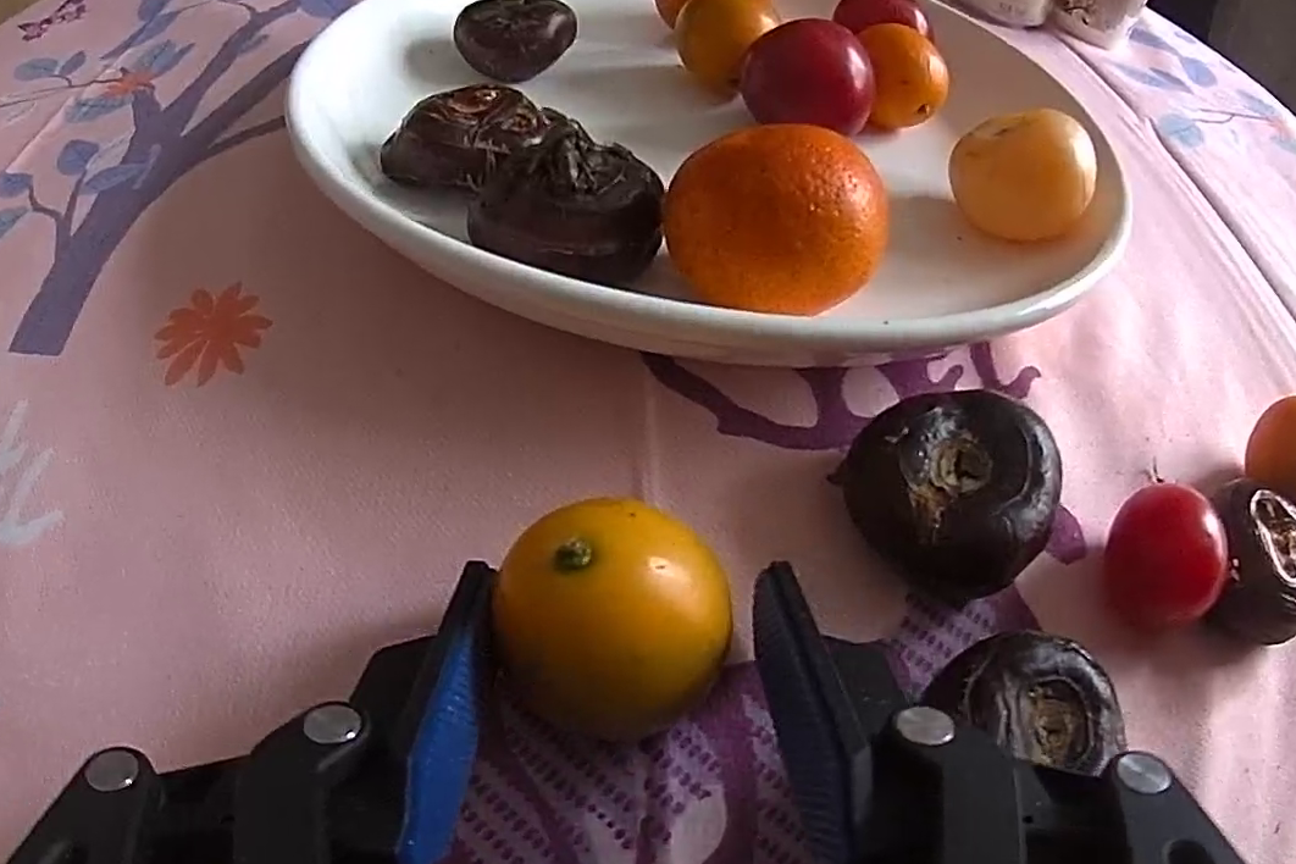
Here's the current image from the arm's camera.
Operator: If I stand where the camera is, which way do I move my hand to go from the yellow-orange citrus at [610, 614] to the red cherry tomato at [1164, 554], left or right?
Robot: right
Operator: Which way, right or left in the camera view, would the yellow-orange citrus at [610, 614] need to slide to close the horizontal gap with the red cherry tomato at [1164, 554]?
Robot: right
